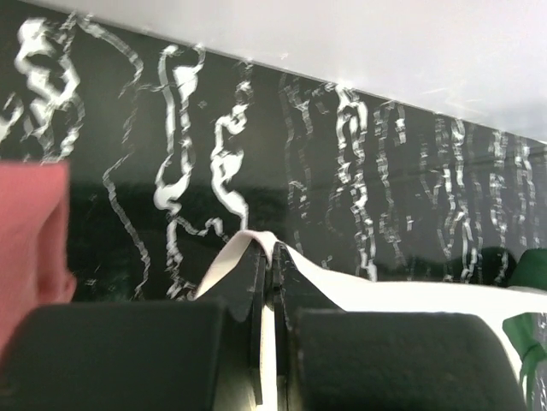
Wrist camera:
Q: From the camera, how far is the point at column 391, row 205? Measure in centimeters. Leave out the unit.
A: 34.2
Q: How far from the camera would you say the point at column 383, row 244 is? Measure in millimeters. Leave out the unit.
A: 331
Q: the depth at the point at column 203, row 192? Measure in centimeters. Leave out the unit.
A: 22.1
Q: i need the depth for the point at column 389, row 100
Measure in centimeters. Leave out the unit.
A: 35.1
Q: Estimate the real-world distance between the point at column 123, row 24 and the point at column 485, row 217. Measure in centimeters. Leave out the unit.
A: 49.7
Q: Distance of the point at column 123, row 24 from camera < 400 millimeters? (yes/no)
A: Yes
